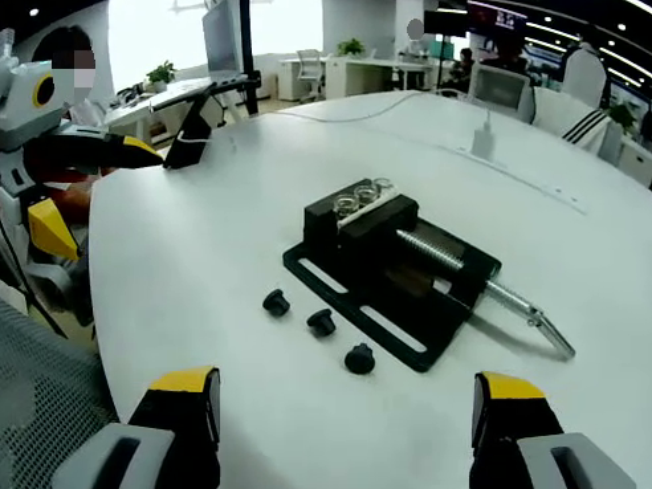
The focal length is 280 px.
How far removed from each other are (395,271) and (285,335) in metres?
0.090

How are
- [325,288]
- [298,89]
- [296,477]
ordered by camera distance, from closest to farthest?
[296,477]
[325,288]
[298,89]

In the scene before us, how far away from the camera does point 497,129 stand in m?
0.618

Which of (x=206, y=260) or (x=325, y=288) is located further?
(x=206, y=260)

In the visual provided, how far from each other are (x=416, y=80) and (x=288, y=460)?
438.4 centimetres

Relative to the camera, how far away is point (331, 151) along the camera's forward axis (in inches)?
17.39

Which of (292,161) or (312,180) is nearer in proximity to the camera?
(312,180)

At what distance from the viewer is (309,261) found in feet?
0.788

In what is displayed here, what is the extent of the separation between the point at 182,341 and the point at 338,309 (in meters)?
0.121

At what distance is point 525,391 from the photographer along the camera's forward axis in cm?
10.2

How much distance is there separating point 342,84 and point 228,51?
3378 mm

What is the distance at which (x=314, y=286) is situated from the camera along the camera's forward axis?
216 mm

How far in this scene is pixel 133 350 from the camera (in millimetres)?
171

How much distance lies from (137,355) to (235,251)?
0.133 m

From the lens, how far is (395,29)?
457.1cm

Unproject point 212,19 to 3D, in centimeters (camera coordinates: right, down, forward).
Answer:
(-37.1, -70.6, 62.0)

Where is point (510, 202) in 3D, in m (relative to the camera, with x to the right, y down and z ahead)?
(0.251, -0.058, 0.321)

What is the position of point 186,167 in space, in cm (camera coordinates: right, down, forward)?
(-24.3, -13.1, 43.0)

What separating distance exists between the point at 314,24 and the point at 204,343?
218.62 inches

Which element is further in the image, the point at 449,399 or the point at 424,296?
the point at 424,296

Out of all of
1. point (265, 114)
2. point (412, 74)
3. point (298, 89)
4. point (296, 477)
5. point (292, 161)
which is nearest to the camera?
point (296, 477)

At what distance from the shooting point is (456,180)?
1.187 ft

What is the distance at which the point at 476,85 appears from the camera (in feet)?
5.496
